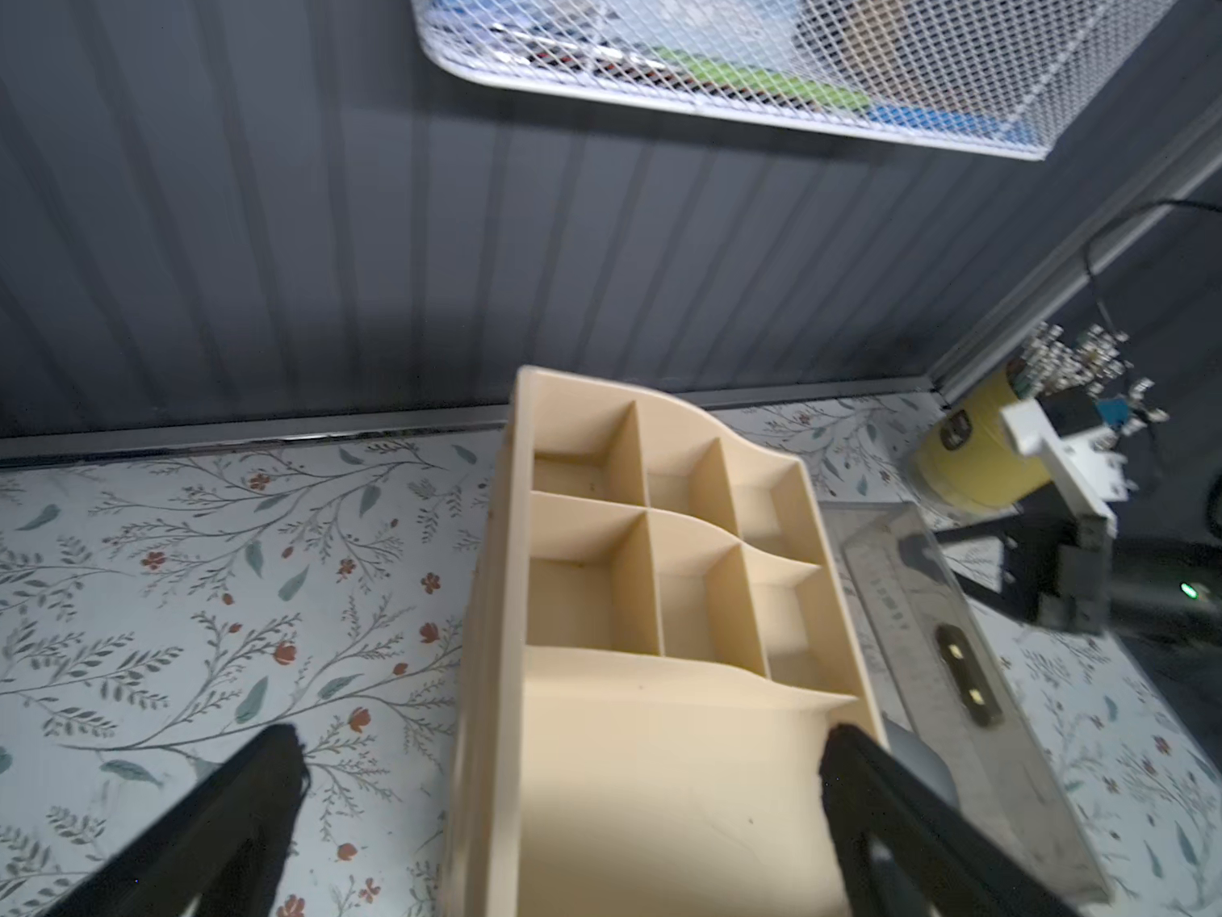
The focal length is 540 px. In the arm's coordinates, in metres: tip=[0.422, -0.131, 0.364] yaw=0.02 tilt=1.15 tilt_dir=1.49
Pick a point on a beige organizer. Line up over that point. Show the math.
Beige organizer: pixel (664, 674)
Where the gripper would land: (506, 799)
Offset right in the image ≈ 0.055 m
Offset up in the image ≈ 0.038 m
Image right, in the arm's axes = (cos(yaw), sin(yaw)) = (cos(0.02), sin(0.02)) = (1.000, 0.020)
Image up, in the arm's axes = (-sin(yaw), cos(yaw)) = (-0.020, 1.000)
Move = offset right × image right + offset up × image up = 0.055 × (1.000, 0.020) + 0.038 × (-0.020, 1.000) = (0.054, 0.039) m
New position = tip + move = (0.422, -0.131) + (0.054, 0.039) = (0.476, -0.092) m
Distance to move = √(0.054² + 0.039²) = 0.067 m
Lined up already (within 0.02 m)? 0.067 ≥ 0.02, so no
